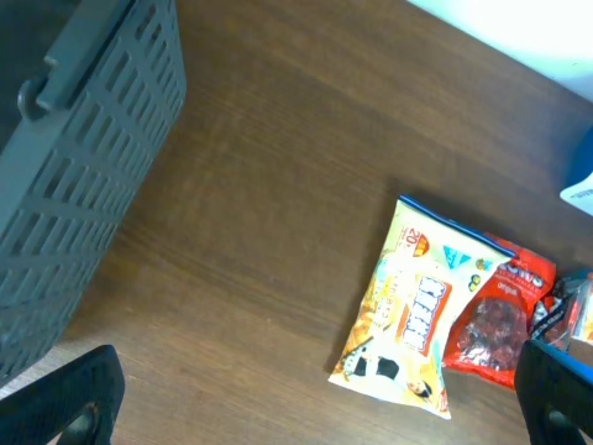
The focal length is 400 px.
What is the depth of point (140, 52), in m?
0.27
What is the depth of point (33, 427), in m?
0.07
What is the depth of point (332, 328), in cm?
45.7
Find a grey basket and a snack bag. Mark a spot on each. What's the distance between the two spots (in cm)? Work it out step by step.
Grey basket: pixel (31, 187), depth ≈ 21.3 cm
Snack bag: pixel (440, 258), depth ≈ 43.3 cm
Gap across the image ≈ 28.9 cm
Depth gap = 43.3 - 21.3 = 22.0 cm
Total distance = sqrt(gap across the image^2 + depth gap^2) = sqrt(28.9^2 + 22.0^2) = 36.3 cm
